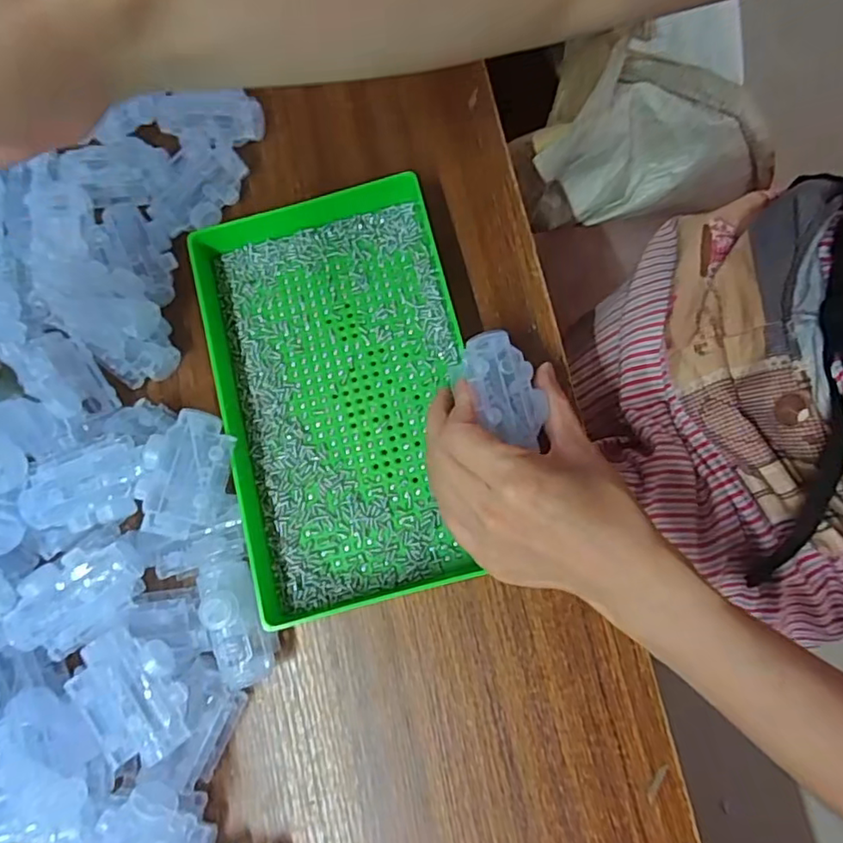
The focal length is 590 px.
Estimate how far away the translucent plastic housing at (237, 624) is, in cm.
32.4
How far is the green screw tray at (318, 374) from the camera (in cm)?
35.5
